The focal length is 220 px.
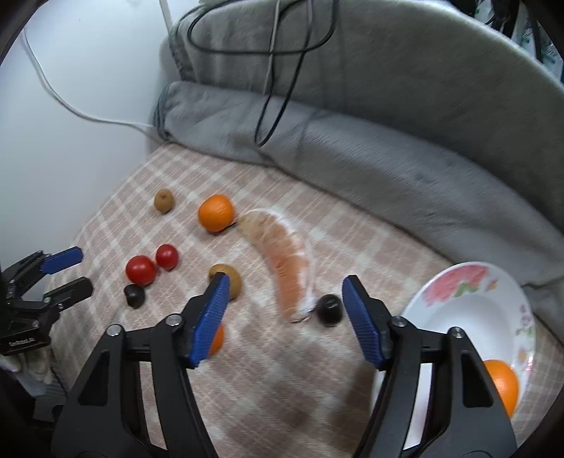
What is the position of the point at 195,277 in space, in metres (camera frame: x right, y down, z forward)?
(-0.082, 0.052, 0.190)

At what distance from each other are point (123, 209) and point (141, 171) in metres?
0.078

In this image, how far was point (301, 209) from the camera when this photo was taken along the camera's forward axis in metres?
0.218

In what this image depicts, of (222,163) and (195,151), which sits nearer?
(222,163)

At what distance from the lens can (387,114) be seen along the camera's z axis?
17.0cm

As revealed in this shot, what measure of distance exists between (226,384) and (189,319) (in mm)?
106

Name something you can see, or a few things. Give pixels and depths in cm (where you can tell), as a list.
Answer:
- flowered plate [469,310]
- segment [286,261]: 16.9 cm

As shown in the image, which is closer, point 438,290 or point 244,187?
point 438,290

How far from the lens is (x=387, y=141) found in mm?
164

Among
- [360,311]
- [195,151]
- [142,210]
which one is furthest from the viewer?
[195,151]

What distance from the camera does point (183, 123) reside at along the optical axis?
0.289 metres

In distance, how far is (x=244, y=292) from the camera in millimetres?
177

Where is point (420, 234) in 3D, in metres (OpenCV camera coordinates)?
(0.127, 0.011, 0.172)

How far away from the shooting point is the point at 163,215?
23.9 cm

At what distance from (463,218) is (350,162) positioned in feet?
0.382

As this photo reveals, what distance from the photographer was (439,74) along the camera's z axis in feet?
0.351

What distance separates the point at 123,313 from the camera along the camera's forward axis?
16.8cm

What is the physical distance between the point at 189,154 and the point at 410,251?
0.316 m
